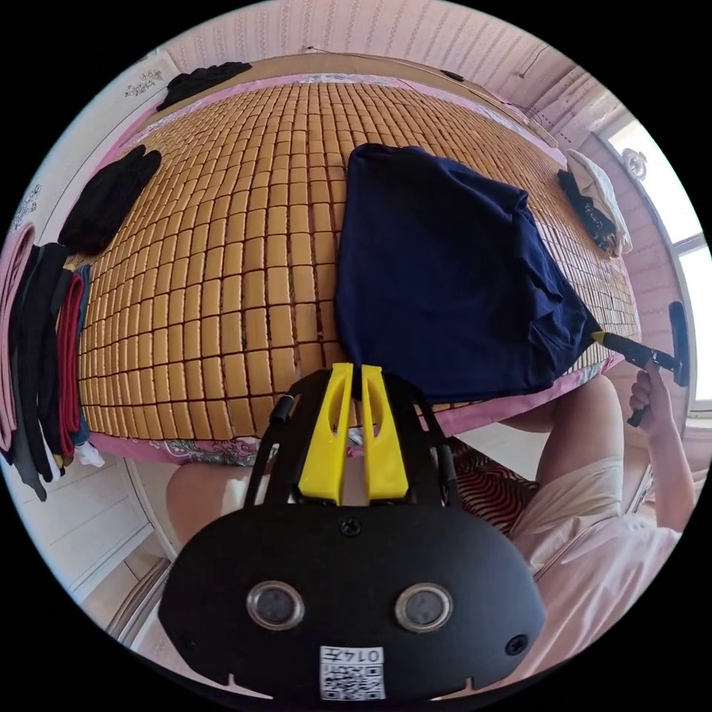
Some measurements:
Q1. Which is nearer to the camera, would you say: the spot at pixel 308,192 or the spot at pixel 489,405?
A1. the spot at pixel 308,192

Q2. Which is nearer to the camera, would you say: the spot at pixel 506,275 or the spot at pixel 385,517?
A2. the spot at pixel 385,517

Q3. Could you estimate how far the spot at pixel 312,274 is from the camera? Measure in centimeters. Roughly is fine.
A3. 20 centimetres

